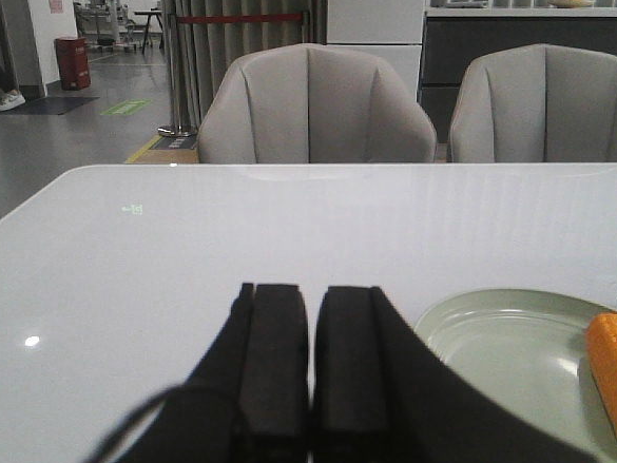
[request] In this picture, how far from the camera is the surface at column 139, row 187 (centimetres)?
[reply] About 76.7 centimetres
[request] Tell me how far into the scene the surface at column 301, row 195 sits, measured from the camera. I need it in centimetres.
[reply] About 73.5 centimetres
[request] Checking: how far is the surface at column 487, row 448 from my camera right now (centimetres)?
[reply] About 6.5 centimetres
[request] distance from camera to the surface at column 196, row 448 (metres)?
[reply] About 0.066 metres
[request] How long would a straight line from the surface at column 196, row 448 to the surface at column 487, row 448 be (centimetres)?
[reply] About 3.5 centimetres
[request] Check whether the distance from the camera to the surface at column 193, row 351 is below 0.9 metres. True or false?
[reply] True
